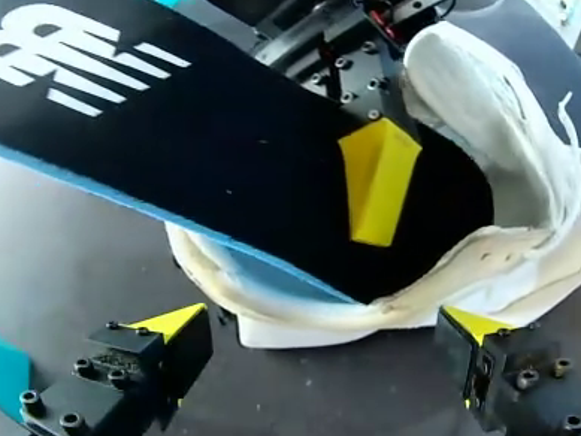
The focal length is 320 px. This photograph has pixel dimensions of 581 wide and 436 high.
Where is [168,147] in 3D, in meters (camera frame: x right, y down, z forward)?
(-0.029, -0.016, 0.069)

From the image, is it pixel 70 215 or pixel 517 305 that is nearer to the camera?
pixel 517 305

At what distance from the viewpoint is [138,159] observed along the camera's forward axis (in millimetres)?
64

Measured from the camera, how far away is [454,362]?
81mm

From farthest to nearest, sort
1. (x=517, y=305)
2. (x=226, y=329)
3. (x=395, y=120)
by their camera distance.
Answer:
(x=226, y=329), (x=517, y=305), (x=395, y=120)

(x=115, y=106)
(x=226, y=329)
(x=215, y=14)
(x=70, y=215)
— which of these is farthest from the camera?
(x=215, y=14)

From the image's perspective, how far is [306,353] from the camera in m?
0.18

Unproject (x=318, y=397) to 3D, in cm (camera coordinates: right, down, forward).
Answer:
(1.4, 10.7, 16.6)

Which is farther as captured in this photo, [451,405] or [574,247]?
[451,405]

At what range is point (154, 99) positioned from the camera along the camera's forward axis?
2.61 inches

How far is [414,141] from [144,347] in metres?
0.10

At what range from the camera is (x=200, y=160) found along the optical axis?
74 millimetres

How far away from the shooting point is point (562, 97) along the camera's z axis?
233mm

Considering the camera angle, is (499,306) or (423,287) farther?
(499,306)

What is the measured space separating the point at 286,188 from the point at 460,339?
0.07 m

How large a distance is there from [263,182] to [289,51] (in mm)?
89

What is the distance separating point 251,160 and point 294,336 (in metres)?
0.12

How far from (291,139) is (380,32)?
69 millimetres

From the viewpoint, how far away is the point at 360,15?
0.356 ft

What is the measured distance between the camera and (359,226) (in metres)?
0.10

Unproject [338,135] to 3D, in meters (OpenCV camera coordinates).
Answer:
(0.016, -0.028, 0.103)

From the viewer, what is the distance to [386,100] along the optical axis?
0.320 ft

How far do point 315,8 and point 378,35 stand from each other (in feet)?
0.12
